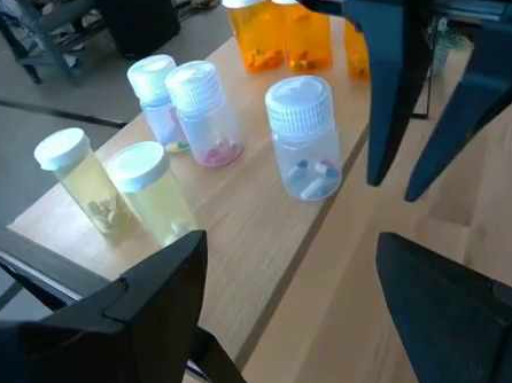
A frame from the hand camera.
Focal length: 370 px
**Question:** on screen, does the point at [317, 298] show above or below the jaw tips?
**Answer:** below

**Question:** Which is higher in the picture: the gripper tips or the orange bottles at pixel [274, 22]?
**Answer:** the orange bottles at pixel [274, 22]

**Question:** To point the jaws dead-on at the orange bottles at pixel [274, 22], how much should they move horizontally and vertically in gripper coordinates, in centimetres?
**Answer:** left by 0.3 centimetres, up by 7.8 centimetres

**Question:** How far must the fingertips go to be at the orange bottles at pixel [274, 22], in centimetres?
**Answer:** roughly 25.6 centimetres

